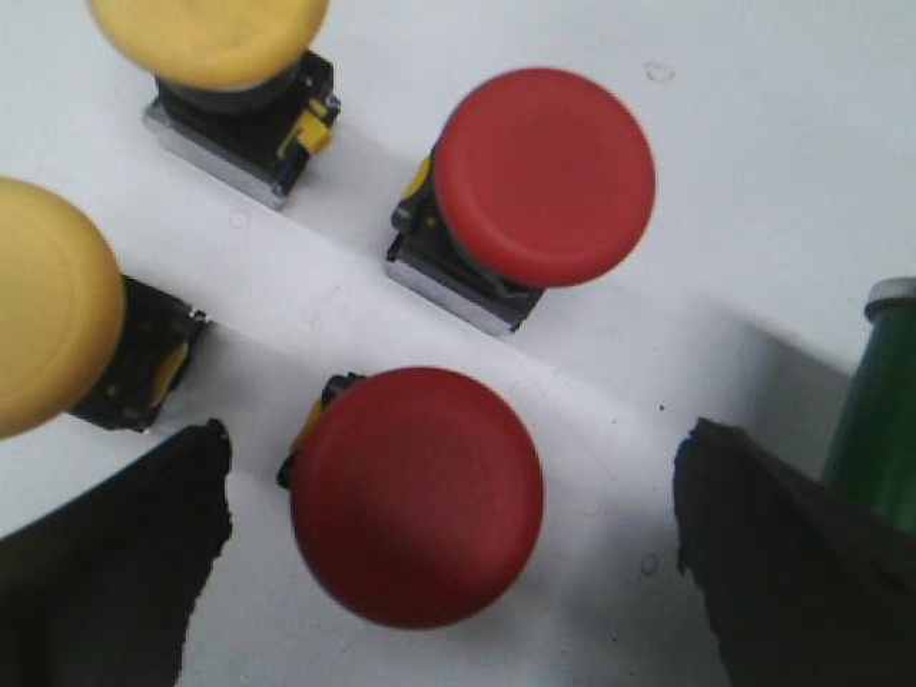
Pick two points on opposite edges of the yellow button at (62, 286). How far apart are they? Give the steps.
Real size ≈ 3.1 cm
Endpoints: (62, 199), (62, 411)
Size in the image = 411 − 199 = 212 px
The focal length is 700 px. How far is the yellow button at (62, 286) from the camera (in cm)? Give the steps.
Distance from the camera = focal length × real size ÷ size in the image = 700 × 3.1 ÷ 212 = 10.2 cm
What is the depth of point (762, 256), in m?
0.21
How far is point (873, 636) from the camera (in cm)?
6.8
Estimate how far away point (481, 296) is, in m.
0.16
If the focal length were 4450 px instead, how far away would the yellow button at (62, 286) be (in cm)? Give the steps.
Distance from the camera = focal length × real size ÷ size in the image = 4450 × 3.1 ÷ 212 = 65.1 cm
